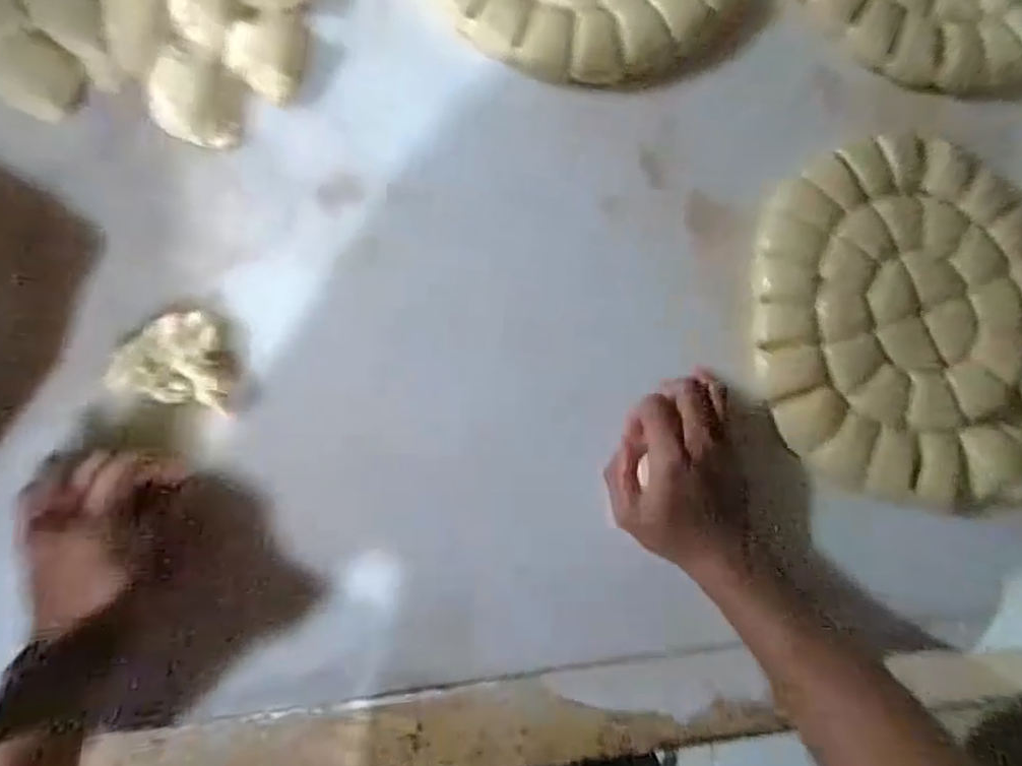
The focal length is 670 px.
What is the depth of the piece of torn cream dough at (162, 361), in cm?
46.3
